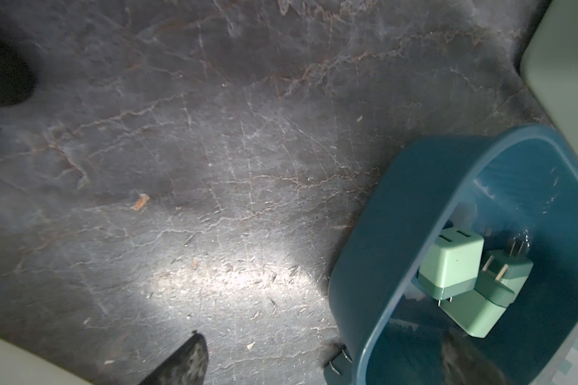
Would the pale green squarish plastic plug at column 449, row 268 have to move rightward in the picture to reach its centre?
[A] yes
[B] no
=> [B]
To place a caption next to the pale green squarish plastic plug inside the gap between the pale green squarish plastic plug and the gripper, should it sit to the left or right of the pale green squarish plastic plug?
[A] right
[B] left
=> [B]
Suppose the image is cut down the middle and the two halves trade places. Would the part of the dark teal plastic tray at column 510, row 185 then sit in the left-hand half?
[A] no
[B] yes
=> [B]
